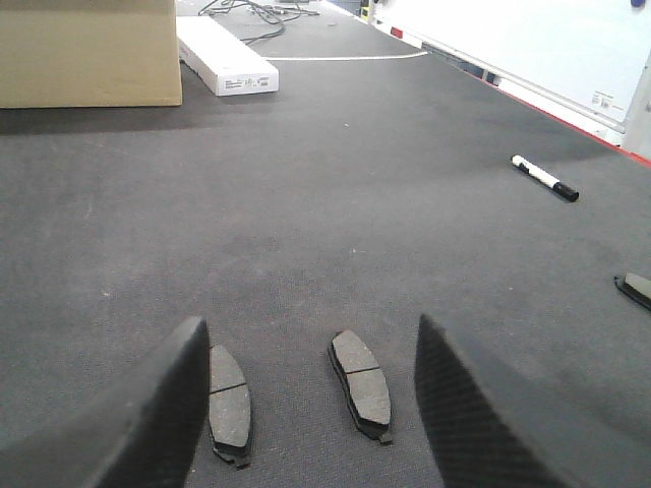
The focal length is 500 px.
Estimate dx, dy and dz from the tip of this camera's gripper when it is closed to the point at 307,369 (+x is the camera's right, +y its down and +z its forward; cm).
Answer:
(-0.5, 9.9, 32.2)

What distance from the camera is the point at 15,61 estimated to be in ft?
2.804

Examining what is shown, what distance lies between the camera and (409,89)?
1178 millimetres

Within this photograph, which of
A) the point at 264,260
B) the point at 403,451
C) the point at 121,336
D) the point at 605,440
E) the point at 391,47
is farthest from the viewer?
the point at 391,47

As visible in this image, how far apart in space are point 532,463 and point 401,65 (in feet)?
4.525

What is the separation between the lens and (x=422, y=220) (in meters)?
0.675

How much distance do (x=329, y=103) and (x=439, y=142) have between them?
26.8cm

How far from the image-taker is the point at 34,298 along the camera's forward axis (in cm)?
49.6

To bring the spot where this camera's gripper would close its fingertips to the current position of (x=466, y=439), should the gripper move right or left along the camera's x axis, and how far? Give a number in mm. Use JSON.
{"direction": "right", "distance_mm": 27}

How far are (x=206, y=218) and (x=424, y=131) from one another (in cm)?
50.0

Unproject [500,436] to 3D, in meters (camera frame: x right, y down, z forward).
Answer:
(0.028, 0.032, 0.076)

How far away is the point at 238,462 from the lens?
0.364 metres

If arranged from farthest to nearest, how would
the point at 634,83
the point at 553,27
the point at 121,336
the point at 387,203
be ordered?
the point at 553,27 > the point at 634,83 > the point at 387,203 > the point at 121,336

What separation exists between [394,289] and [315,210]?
0.581ft

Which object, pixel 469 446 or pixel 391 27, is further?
pixel 391 27

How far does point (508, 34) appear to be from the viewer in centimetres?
122.8

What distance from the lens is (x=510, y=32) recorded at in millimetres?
1223

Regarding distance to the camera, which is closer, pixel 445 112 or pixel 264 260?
pixel 264 260

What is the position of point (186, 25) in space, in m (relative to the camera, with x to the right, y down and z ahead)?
(-0.333, -0.521, 1.335)

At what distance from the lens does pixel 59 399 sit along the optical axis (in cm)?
40.0

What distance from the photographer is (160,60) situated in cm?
92.0

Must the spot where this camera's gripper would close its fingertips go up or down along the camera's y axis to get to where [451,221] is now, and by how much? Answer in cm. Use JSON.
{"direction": "up", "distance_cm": 3.2}

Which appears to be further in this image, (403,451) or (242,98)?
(242,98)

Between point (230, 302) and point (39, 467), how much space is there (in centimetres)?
45.3

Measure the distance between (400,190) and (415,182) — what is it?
4.1cm

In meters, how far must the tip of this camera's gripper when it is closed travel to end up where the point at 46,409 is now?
0.359

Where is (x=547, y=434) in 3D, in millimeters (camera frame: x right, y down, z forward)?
(33, 30, 71)
